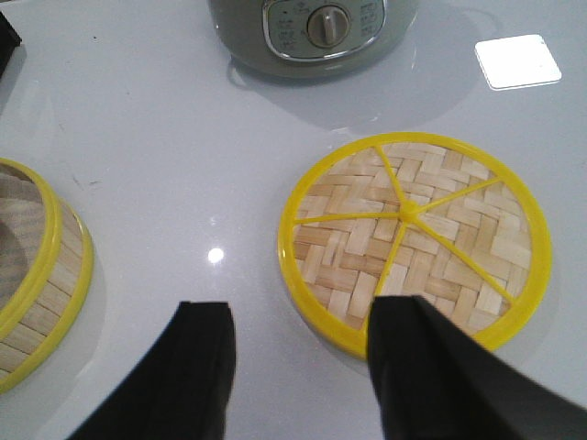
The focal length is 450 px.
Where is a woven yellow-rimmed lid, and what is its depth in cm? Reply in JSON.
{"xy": [412, 229], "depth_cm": 36.0}
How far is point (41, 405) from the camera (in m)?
0.361
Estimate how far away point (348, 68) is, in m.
0.495
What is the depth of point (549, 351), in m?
0.336
